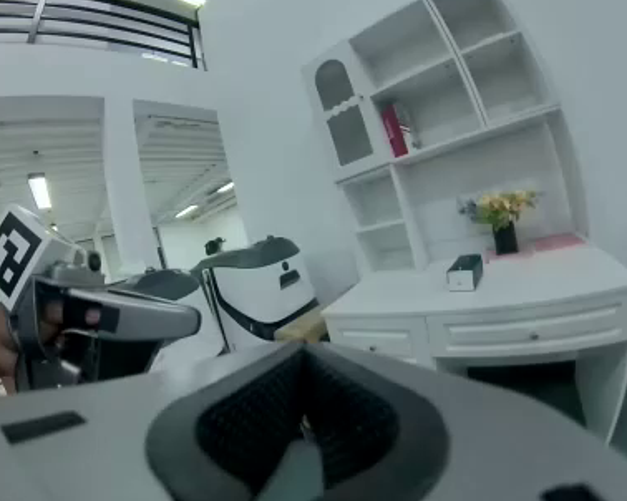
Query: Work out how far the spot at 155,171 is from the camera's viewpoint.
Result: 337 cm
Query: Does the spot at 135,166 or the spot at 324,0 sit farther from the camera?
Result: The spot at 135,166
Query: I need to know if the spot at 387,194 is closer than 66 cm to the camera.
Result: No
